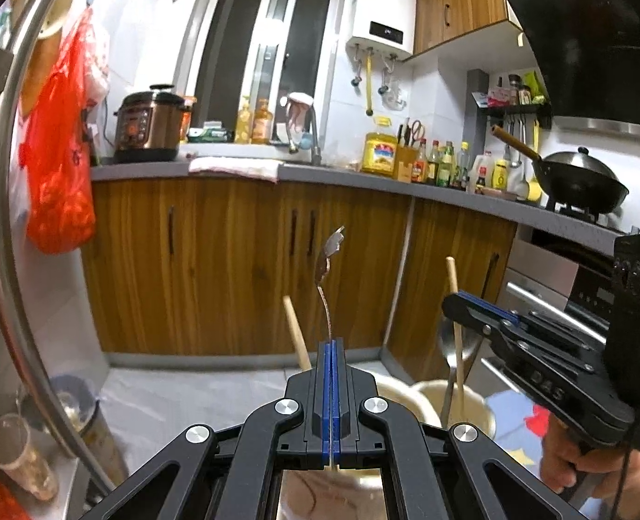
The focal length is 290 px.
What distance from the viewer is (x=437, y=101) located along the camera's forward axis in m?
1.22

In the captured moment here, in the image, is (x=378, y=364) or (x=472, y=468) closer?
(x=472, y=468)

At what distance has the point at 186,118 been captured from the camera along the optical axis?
1.25m

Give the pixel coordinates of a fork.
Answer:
(334, 243)

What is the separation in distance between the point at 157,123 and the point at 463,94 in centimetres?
145.3

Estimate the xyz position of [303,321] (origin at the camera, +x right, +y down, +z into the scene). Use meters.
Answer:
(-0.063, 0.227, 1.051)

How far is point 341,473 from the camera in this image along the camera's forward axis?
0.10 m

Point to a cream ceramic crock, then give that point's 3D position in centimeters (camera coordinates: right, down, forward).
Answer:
(332,516), at (0.4, 12.7, 10.0)

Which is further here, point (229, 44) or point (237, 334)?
point (229, 44)

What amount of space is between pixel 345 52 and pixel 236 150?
0.80m

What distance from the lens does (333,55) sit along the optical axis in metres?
1.30

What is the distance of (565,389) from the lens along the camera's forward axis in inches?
3.28

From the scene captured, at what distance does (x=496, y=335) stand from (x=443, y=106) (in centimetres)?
147.6

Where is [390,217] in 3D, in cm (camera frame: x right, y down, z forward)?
(25.4, -15.5, 101.1)

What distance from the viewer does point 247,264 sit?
3.046 feet

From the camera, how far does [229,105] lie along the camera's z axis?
1.33 meters

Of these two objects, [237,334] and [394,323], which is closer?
[237,334]

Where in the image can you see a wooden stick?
(297, 332)

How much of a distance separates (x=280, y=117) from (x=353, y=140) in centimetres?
41.0

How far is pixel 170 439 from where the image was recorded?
688 mm
